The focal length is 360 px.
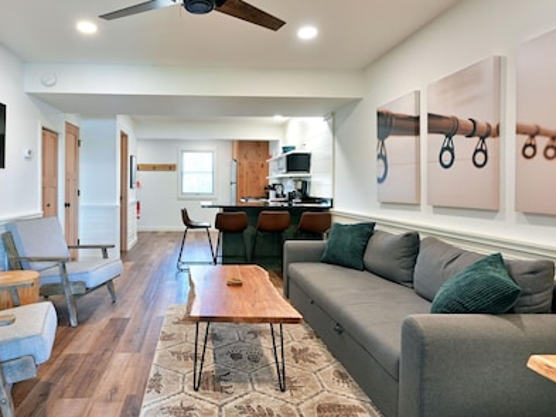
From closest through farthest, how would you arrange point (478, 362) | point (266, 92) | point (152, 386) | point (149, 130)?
point (478, 362), point (152, 386), point (266, 92), point (149, 130)

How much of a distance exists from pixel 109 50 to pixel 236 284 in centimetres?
260

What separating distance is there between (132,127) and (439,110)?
6046 millimetres

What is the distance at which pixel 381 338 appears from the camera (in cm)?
206

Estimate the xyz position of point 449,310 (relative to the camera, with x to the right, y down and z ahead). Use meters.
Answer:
(0.78, 0.48, 1.94)

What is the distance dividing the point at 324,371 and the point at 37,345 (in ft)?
5.82

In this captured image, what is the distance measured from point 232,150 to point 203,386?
7598mm

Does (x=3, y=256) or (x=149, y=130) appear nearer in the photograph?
(x=3, y=256)

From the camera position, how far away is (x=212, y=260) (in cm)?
586

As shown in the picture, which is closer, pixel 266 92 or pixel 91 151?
pixel 266 92

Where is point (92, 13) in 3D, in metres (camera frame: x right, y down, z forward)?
(-1.46, -1.54, 2.55)

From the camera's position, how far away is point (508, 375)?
1.79m

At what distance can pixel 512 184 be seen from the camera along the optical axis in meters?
2.53

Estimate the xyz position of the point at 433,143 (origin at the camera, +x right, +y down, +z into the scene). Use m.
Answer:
(1.21, -0.54, 3.18)

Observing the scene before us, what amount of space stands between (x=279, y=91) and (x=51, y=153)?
3.11 m

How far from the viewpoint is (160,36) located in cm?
303

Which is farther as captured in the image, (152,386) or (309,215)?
(309,215)

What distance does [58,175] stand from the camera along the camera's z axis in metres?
4.63

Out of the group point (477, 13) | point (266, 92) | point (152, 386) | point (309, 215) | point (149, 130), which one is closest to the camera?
point (152, 386)

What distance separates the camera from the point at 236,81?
13.3 ft

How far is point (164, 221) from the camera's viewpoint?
913 cm

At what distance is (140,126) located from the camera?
7.89 meters

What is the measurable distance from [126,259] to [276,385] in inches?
169
